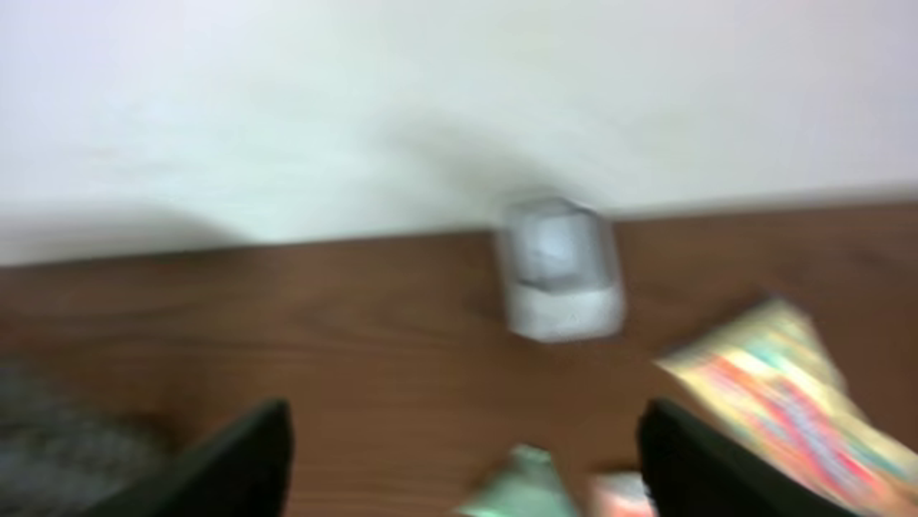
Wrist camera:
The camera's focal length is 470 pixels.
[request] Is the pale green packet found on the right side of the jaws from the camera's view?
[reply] yes
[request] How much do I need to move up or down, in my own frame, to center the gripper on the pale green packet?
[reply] down 26.5 cm
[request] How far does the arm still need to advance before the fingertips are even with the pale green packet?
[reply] about 18.5 cm
